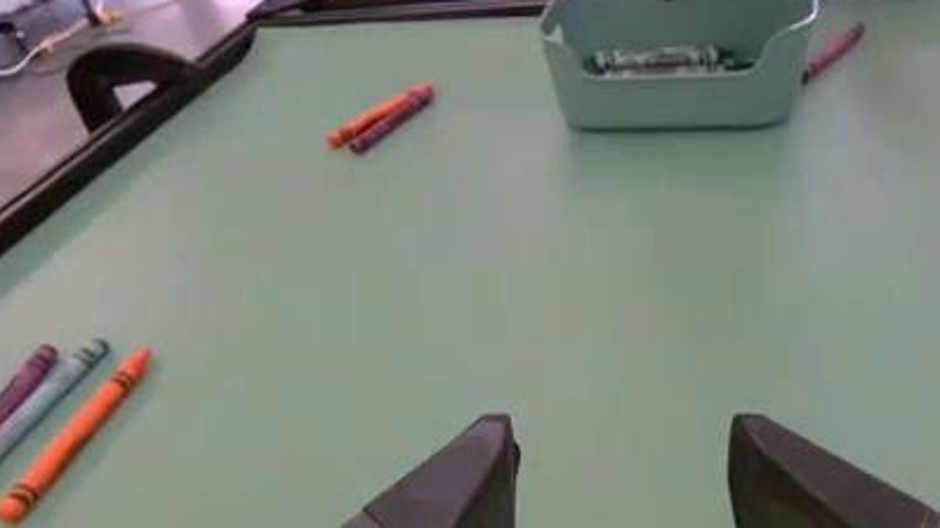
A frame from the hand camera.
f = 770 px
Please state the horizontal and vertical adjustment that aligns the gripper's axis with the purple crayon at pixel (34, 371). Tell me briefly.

Move the gripper 232 mm left and 75 mm down.

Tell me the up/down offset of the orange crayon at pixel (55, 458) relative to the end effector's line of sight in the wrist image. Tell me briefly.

Offset is 89 mm down.

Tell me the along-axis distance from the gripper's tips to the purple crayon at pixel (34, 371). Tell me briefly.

Estimated 200 mm.

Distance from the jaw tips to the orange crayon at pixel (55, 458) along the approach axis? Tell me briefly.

151 mm along the approach axis.

